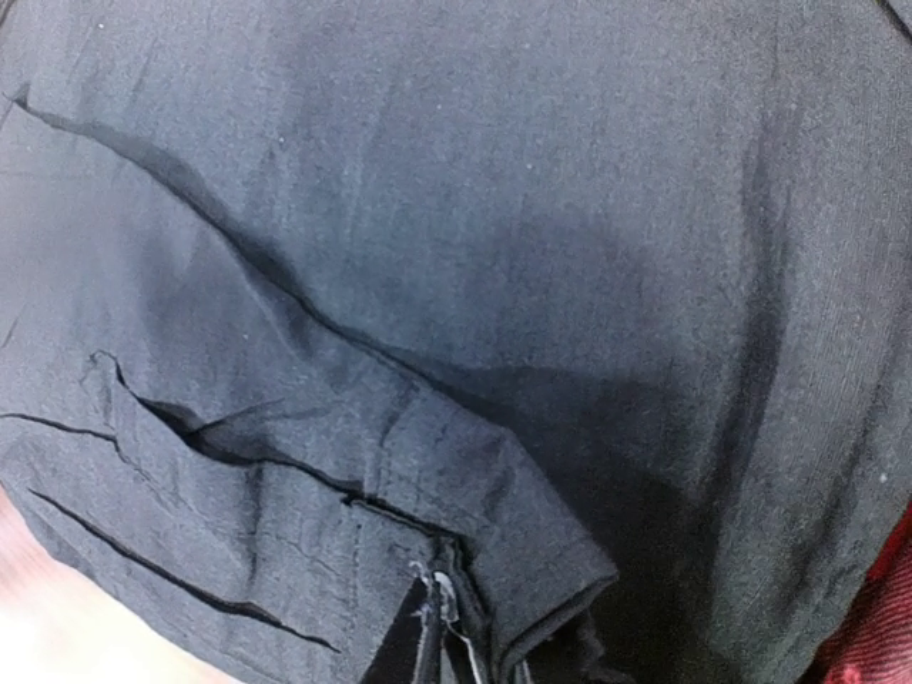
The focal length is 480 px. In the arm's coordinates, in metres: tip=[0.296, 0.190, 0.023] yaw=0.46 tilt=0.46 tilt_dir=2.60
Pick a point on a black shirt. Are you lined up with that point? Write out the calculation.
Black shirt: pixel (470, 470)
Spot straight below the gripper: (476, 587)
Error right in the image ≈ -0.001 m
Error up in the image ≈ 0.028 m
Image right, in the arm's axes = (cos(yaw), sin(yaw)) = (cos(0.46), sin(0.46)) = (0.896, 0.444)
Image up, in the arm's axes = (-sin(yaw), cos(yaw)) = (-0.444, 0.896)
Move = error right · image right + error up · image up = -0.001 · (0.896, 0.444) + 0.028 · (-0.444, 0.896) = (-0.013, 0.025) m
Target = tip + move = (0.296, 0.190) + (-0.013, 0.025) = (0.283, 0.215) m
Distance to move = √((-0.013)² + 0.025²) = 0.028 m
Lined up (within 0.02 m)? 0.028 ≥ 0.02, so no
